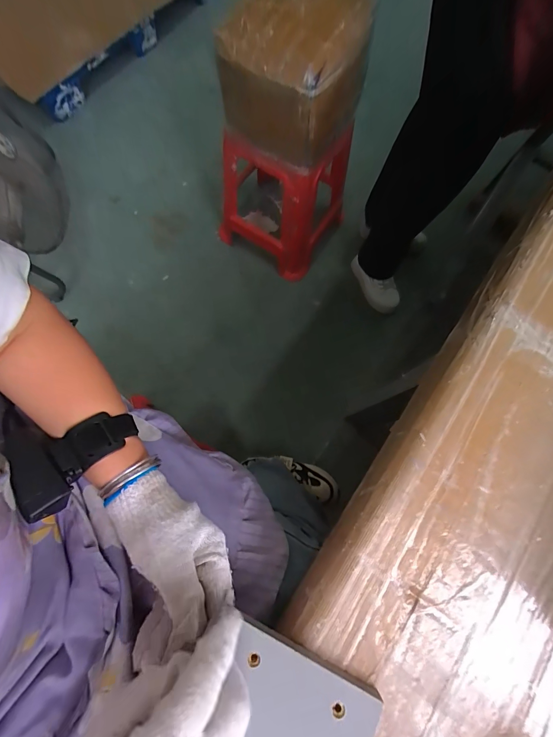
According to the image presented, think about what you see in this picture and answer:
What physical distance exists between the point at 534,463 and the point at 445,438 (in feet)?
0.252

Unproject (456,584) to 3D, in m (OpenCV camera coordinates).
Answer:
(0.139, 0.166, 0.246)

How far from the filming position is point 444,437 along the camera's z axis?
27.2 cm

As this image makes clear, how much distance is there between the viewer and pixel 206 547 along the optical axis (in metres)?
0.257

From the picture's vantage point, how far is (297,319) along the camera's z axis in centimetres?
110.1

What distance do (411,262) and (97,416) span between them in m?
1.106

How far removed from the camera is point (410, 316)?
100.5 cm

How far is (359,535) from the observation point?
25.5cm

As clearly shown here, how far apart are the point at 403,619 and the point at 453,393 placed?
0.597ft

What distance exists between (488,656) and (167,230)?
1.293m

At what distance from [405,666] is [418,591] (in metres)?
0.049

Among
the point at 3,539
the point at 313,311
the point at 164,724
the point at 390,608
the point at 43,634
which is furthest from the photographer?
the point at 313,311

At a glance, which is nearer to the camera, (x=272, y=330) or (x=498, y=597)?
(x=498, y=597)

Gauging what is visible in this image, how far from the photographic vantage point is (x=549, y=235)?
331mm

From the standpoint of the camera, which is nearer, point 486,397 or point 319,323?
point 486,397

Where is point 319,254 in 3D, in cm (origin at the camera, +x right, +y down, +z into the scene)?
(15.7, -41.4, 116.4)

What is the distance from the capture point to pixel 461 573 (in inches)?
9.76

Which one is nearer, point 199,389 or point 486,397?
point 486,397

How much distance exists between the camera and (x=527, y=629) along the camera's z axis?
23.9cm

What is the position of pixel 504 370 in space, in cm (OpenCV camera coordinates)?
(20.7, 0.2, 28.9)

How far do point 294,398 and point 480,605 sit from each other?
36.77 inches

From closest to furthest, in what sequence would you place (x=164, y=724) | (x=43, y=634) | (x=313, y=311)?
1. (x=164, y=724)
2. (x=43, y=634)
3. (x=313, y=311)

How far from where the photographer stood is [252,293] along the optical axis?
115.2 cm
